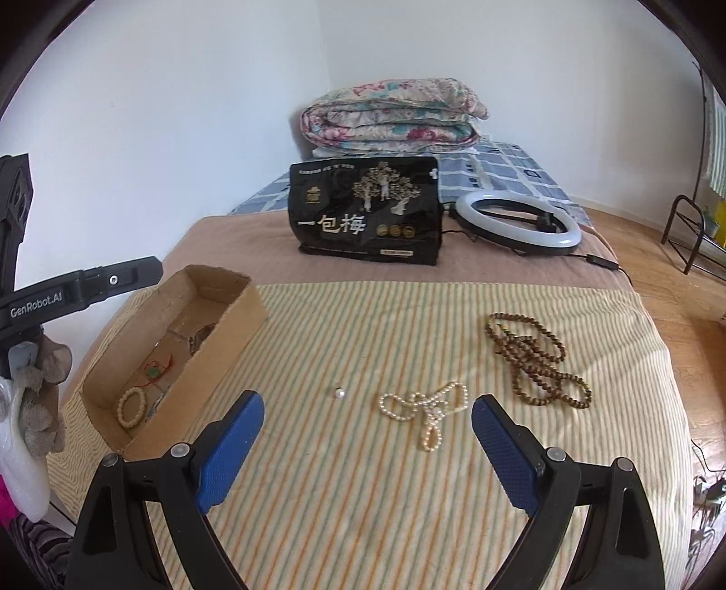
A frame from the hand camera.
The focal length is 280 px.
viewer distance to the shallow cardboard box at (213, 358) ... 263 mm.
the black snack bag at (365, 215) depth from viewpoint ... 386 mm.
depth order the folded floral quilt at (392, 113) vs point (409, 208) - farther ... The folded floral quilt at (392, 113).
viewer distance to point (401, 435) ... 223 mm.
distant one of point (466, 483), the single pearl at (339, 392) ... The single pearl at (339, 392).
